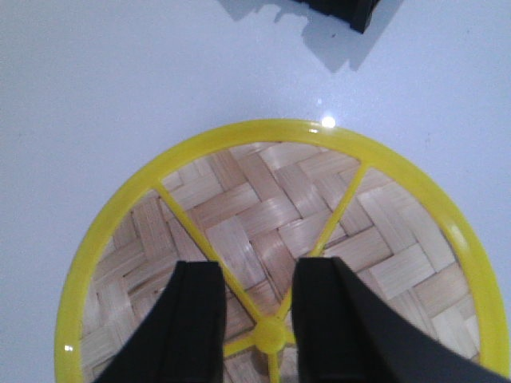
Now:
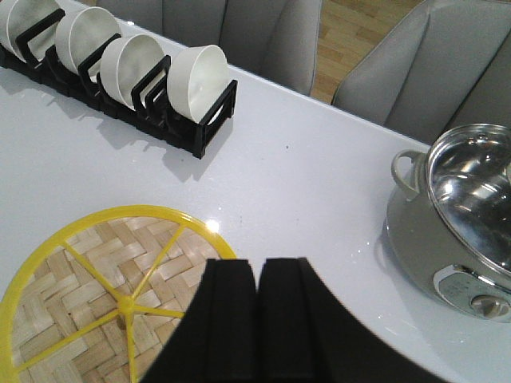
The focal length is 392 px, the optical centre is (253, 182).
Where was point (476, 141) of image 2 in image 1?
out of view
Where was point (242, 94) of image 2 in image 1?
out of view
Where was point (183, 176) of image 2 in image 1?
[333, 63]
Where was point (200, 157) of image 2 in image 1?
[362, 30]
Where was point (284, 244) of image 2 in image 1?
[504, 181]
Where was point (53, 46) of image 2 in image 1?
out of view
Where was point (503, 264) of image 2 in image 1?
out of view
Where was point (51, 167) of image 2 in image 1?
[150, 48]
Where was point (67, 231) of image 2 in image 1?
[163, 164]
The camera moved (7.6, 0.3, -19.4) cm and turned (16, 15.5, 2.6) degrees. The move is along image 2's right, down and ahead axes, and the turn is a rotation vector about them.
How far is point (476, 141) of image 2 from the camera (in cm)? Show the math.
Same point in image 1: out of view, so can't triangulate
Depth ~ 54.5 cm
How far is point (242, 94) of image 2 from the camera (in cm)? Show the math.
Same point in image 1: out of view, so can't triangulate
Depth ~ 73.0 cm
